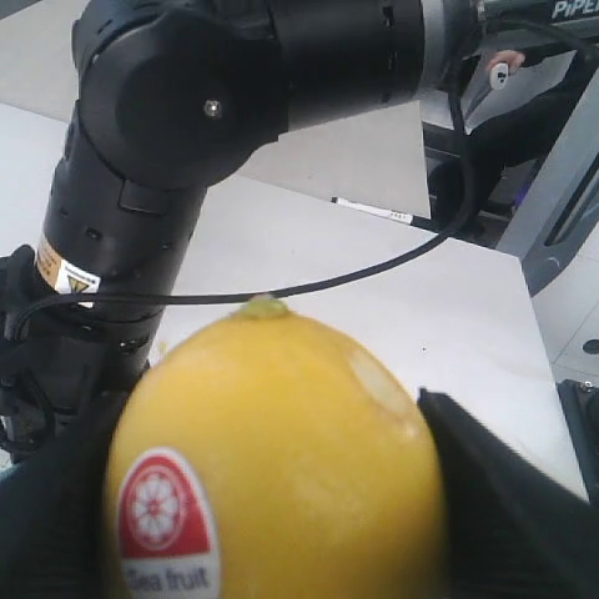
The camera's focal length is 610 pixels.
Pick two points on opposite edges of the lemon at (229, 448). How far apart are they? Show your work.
Actual size ≈ 4.9 cm
Endpoints: (110, 448), (434, 448)
Size in the image = 434 − 110 = 324 px
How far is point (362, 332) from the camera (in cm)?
55.5
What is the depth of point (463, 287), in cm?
64.7
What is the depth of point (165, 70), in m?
0.199
